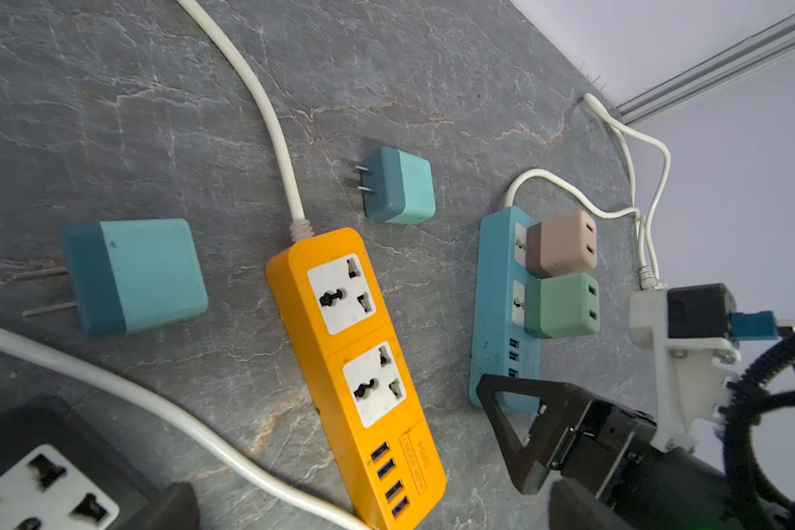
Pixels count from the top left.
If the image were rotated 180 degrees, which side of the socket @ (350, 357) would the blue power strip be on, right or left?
Left.
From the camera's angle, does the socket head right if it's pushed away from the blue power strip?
No.
